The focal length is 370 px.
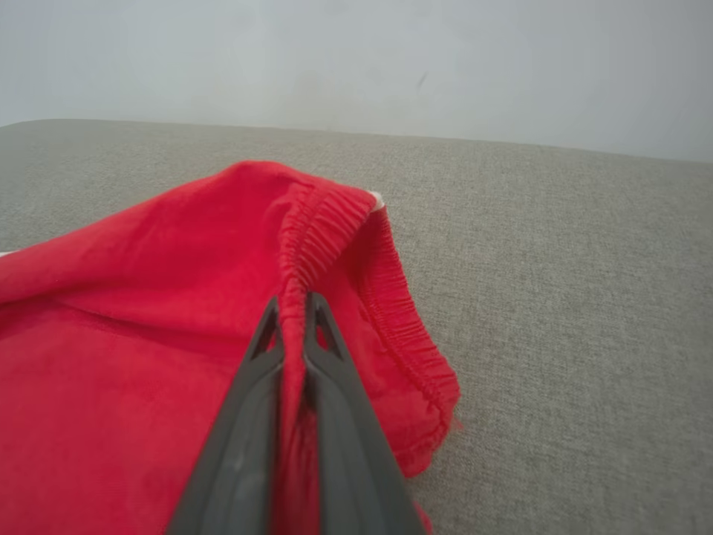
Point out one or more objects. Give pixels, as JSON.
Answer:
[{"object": "elasticated waistband", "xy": [320, 219]}]

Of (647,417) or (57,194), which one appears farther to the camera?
(57,194)

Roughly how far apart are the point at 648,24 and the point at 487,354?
1.117ft

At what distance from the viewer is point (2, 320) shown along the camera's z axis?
14.6 centimetres

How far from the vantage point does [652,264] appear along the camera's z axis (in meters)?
0.177

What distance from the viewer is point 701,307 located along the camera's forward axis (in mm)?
161

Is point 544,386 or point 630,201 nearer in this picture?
point 544,386

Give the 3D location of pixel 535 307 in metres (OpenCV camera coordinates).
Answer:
(0.071, 0.016, 0.157)

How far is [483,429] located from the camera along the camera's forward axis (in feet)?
0.402

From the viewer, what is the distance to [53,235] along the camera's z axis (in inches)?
7.56

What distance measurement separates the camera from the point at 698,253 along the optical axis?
183 millimetres

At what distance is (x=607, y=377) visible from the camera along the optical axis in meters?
0.138

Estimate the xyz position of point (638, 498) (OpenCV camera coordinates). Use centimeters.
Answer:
(8.1, 6.7, 11.3)

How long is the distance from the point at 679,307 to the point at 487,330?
3.17 inches

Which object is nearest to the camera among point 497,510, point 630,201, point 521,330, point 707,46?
point 497,510

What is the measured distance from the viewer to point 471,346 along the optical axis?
0.144 meters

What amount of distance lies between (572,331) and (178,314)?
157 mm

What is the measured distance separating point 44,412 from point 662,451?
0.213 metres
